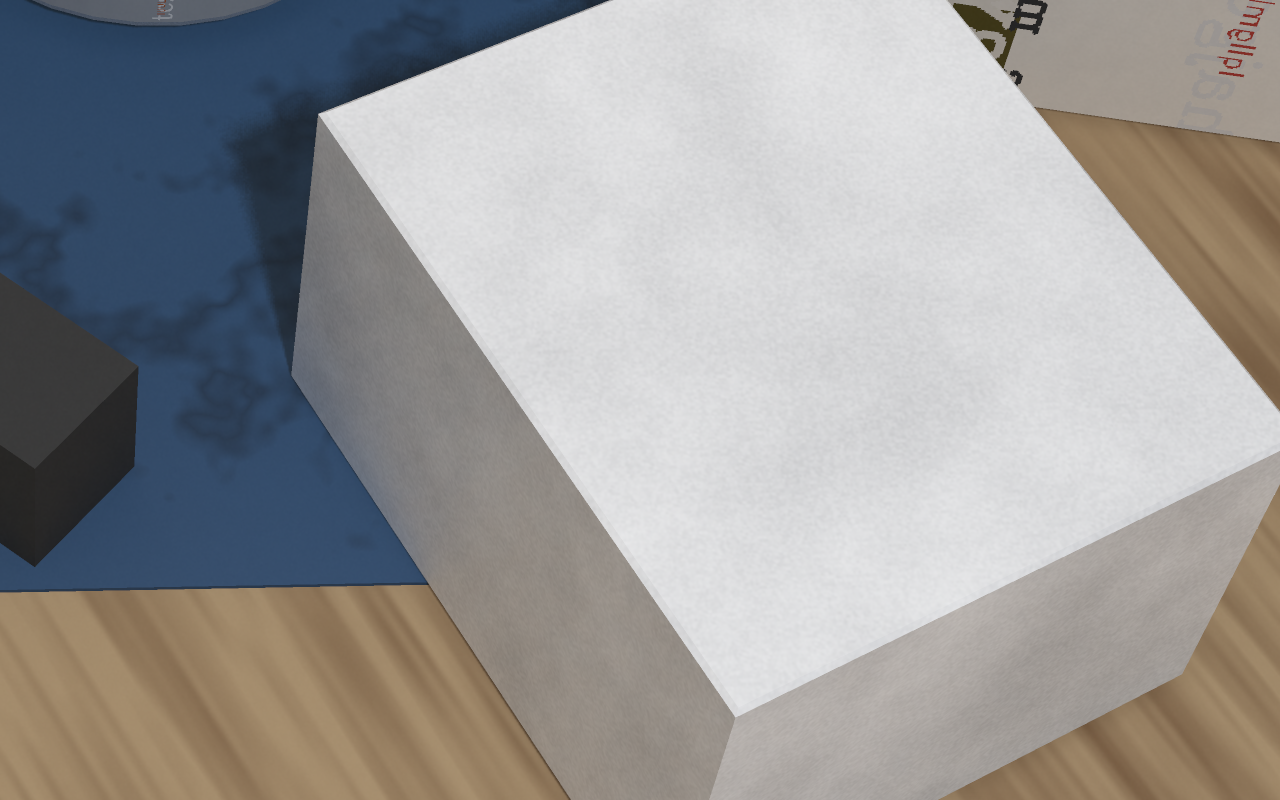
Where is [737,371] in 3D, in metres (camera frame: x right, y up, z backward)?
(0.014, 0.004, -0.515)

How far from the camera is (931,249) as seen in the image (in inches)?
20.96

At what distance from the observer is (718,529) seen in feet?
1.640

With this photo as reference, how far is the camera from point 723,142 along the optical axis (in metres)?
0.538

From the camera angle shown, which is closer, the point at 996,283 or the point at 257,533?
the point at 996,283

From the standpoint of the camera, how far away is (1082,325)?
528mm

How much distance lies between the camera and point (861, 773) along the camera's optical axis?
530 mm

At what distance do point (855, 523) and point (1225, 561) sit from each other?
72 millimetres

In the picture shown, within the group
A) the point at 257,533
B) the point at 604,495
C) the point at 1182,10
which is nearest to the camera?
the point at 604,495

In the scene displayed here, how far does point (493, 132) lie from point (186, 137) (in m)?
0.096

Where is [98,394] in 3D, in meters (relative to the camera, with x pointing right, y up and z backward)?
(-0.081, 0.001, -0.548)

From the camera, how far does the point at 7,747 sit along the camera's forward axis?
544 mm

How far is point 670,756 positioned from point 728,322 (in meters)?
0.062

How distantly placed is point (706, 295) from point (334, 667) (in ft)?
0.288

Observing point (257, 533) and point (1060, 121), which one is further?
point (1060, 121)

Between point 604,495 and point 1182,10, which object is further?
point 1182,10

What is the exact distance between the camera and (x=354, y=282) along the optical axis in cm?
54.6

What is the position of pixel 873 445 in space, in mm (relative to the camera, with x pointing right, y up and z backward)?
(33, -6, -511)

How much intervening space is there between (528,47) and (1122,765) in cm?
14.5

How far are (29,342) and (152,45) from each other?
0.088 meters

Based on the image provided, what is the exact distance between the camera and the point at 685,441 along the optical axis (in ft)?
1.665

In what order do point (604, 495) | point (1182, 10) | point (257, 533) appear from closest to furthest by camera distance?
point (604, 495) → point (257, 533) → point (1182, 10)

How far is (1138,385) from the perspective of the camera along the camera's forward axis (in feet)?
1.718
